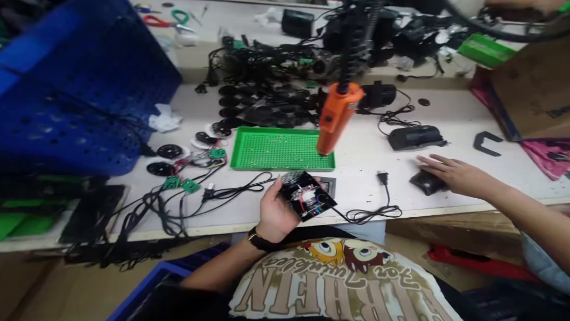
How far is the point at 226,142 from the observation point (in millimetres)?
485

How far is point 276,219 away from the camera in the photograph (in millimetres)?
284

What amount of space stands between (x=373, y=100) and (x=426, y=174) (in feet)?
0.978

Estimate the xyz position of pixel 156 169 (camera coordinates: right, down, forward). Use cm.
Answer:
(-26.7, 2.8, 42.4)

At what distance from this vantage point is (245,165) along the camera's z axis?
440 millimetres

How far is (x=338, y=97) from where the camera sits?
0.155 metres

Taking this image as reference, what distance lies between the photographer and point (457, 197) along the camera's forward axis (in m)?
0.344

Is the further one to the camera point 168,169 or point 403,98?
point 403,98

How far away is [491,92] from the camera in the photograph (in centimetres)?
45.7

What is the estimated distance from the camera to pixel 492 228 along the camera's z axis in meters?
0.329

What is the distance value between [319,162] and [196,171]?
29.4 centimetres

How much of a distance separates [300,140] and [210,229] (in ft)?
1.114

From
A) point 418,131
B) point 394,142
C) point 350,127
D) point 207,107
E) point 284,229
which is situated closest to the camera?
point 284,229

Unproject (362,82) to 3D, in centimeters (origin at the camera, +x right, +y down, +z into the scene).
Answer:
(27.3, -36.5, 56.4)

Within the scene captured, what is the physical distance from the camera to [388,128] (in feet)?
1.521

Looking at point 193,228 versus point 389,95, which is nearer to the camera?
point 193,228

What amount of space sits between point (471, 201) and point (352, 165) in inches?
13.30

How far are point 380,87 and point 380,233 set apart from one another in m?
0.533

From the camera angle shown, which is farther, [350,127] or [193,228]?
[350,127]

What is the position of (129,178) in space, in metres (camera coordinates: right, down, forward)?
(-0.342, 0.056, 0.458)

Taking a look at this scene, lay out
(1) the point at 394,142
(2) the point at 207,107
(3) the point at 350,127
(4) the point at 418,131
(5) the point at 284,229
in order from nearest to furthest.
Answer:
(5) the point at 284,229 < (4) the point at 418,131 < (1) the point at 394,142 < (3) the point at 350,127 < (2) the point at 207,107

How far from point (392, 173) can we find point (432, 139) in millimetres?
157

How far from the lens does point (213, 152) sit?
459 mm
